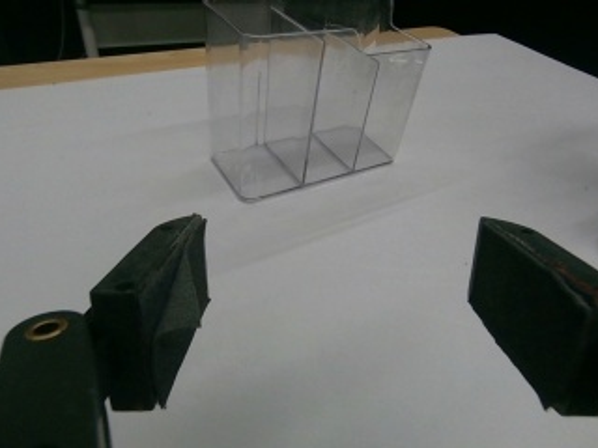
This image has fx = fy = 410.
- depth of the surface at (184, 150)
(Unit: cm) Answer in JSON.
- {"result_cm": 29.0}
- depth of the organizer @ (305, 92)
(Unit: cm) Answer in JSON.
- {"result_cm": 22.0}
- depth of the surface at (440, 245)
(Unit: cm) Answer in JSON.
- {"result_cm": 24.7}
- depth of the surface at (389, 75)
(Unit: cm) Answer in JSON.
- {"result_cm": 24.4}
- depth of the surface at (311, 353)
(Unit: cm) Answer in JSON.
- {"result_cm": 18.2}
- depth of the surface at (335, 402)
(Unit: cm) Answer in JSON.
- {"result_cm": 16.7}
